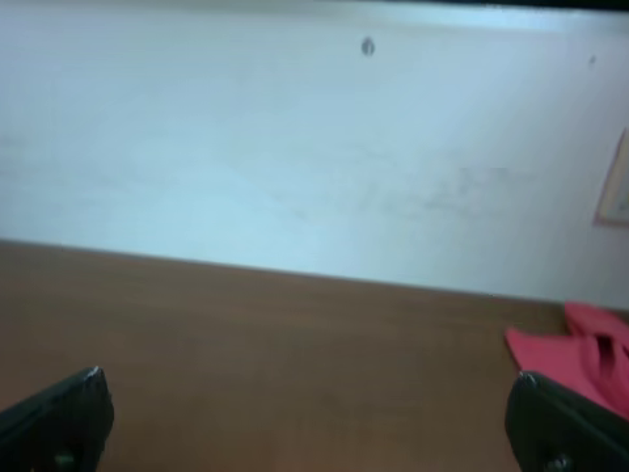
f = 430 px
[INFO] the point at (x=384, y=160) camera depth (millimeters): 602
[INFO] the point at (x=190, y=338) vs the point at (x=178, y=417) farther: point at (x=190, y=338)
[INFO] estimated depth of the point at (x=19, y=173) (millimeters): 667
